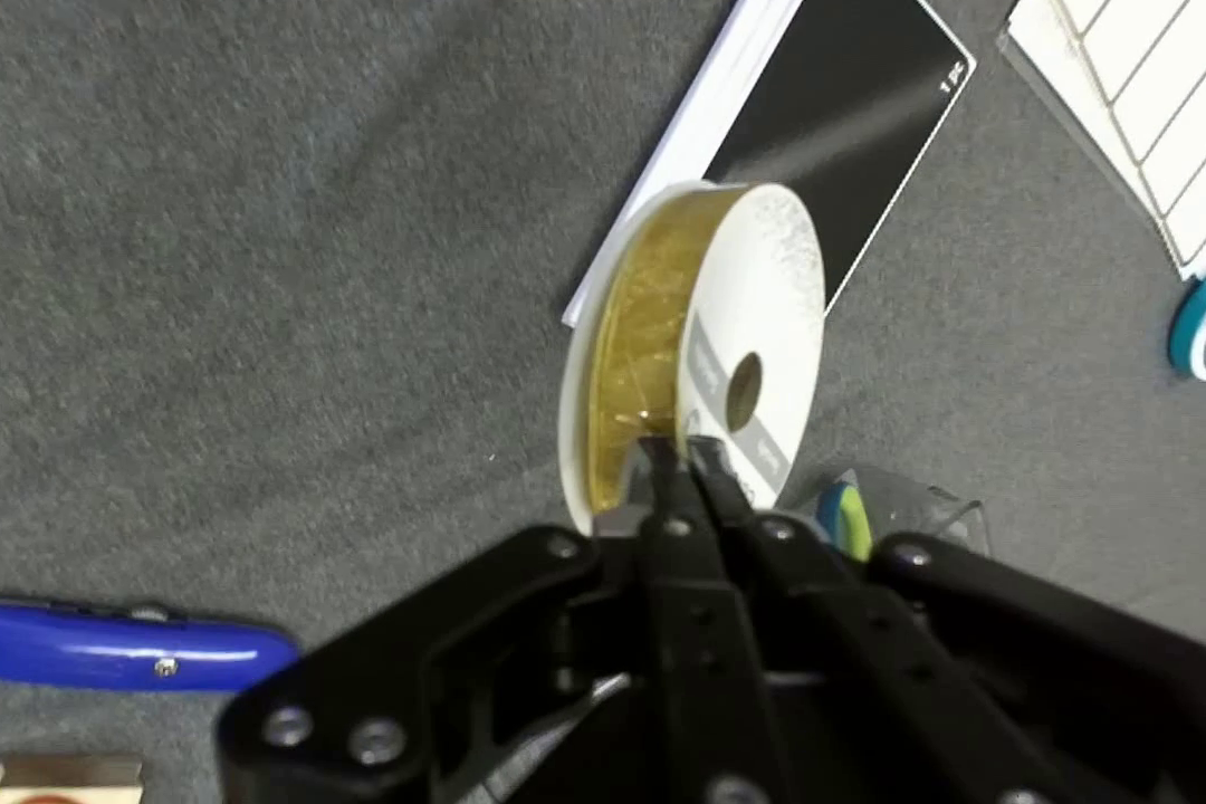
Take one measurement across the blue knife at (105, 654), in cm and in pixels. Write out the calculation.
Real size ≈ 3.2 cm
Opposite edges: (103, 688), (109, 608)
Size in the image = sqrt((109 - 103)^2 + (688 - 608)^2) = 80 px
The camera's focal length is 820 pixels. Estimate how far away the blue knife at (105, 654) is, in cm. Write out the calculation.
Distance from the camera = focal length * real size / size in the image = 820 * 3.2 / 80 = 32.8 cm
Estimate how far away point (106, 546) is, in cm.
31.3
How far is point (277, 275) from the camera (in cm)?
30.2
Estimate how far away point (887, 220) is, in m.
0.413
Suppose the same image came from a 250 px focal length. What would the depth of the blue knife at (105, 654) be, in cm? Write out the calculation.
Distance from the camera = focal length * real size / size in the image = 250 * 3.2 / 80 = 10.0 cm
